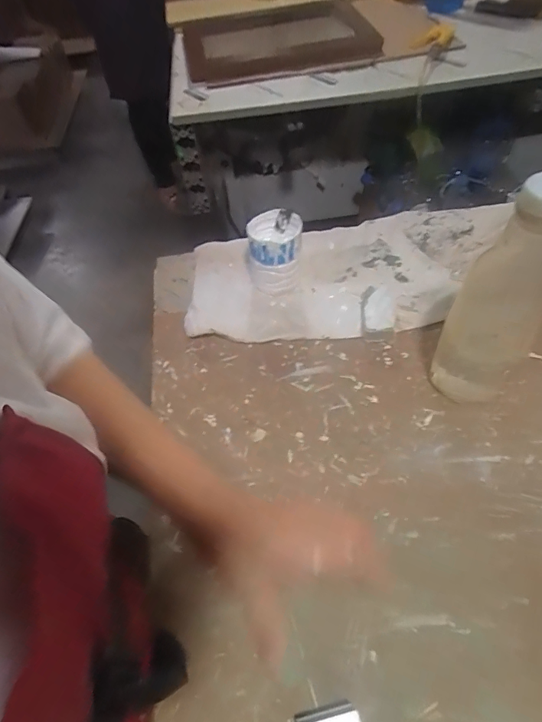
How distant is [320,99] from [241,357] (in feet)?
2.833

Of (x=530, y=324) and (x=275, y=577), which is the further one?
(x=530, y=324)

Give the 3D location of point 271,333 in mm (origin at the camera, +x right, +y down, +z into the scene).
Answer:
(0, -34, 531)

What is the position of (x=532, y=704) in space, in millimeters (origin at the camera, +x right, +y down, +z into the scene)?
(184, 242, 311)

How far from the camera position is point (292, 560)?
11.71 inches

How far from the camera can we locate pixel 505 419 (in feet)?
1.461

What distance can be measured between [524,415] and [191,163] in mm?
1045

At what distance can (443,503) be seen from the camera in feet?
1.314

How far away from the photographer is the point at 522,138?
1.463 metres

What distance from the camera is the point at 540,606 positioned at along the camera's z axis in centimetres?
34.7

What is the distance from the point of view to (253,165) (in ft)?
5.333

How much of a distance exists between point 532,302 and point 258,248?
302 mm

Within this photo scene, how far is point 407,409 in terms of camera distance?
0.461 meters

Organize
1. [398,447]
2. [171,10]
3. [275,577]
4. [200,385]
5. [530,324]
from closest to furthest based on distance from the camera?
[275,577], [530,324], [398,447], [200,385], [171,10]

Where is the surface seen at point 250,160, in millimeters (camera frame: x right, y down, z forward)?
(-75, -741, 1629)

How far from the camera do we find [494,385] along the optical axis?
46.0cm

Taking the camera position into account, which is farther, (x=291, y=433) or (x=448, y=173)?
(x=448, y=173)

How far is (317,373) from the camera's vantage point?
498 millimetres

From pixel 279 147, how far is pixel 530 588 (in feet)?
4.966

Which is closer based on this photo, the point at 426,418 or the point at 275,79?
the point at 426,418

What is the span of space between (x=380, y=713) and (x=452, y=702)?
0.052 meters

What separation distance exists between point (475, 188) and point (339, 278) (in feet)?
3.147

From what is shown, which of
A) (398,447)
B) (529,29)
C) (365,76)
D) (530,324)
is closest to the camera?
(530,324)
